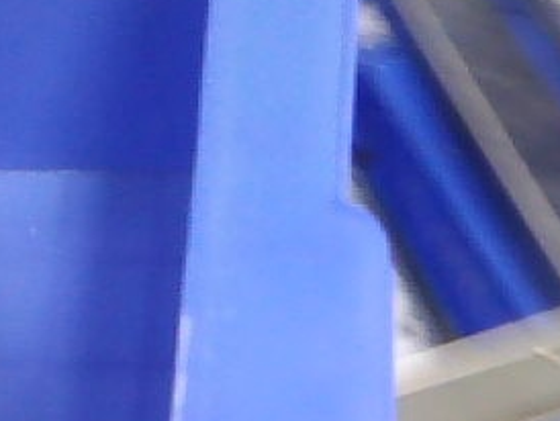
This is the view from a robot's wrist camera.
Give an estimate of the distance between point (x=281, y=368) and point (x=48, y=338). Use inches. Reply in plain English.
I get 7.9 inches.
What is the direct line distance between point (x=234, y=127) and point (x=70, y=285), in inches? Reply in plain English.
~8.0 inches
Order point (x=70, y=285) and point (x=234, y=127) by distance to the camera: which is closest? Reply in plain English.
I'd say point (x=234, y=127).
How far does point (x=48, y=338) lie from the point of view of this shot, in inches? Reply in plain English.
11.4 inches or so.
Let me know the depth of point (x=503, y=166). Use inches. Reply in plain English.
Depth: 14.9 inches.
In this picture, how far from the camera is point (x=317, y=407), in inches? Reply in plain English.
4.0 inches, roughly.
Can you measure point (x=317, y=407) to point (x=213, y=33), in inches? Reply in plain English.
Around 1.7 inches, point to point.
